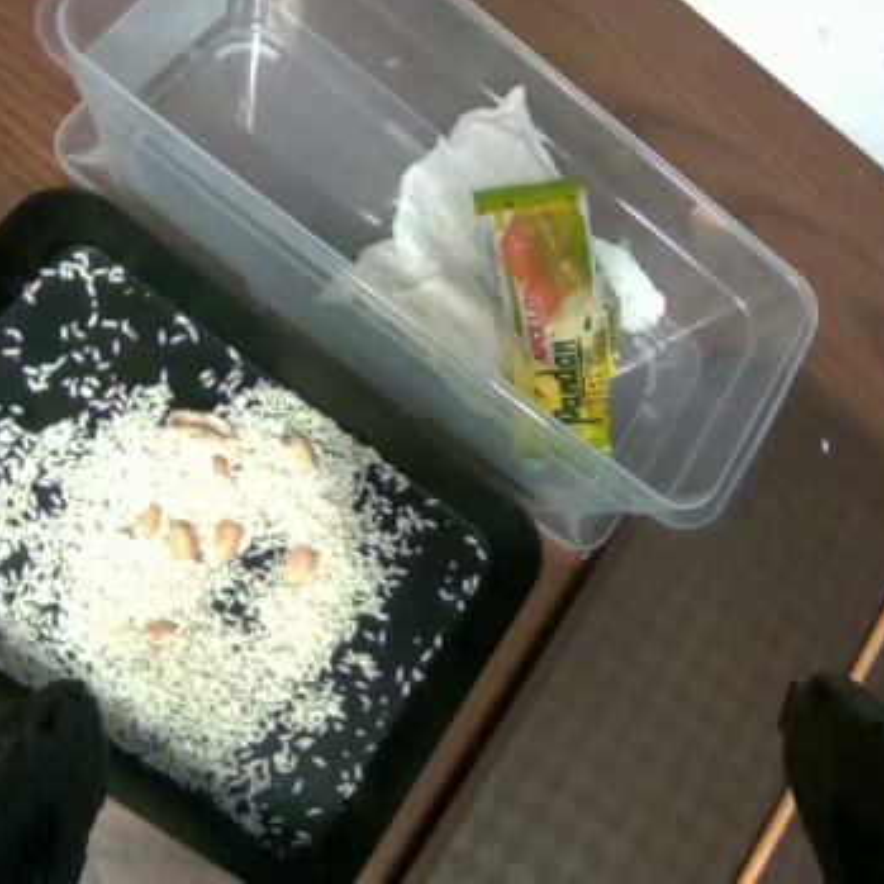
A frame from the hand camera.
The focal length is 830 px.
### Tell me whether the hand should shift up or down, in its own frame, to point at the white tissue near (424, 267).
down

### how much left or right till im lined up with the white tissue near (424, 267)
left by 0.008 m

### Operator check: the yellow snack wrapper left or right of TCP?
right

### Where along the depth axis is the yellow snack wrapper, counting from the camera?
0.395 m

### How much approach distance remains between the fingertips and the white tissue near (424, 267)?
0.327 m

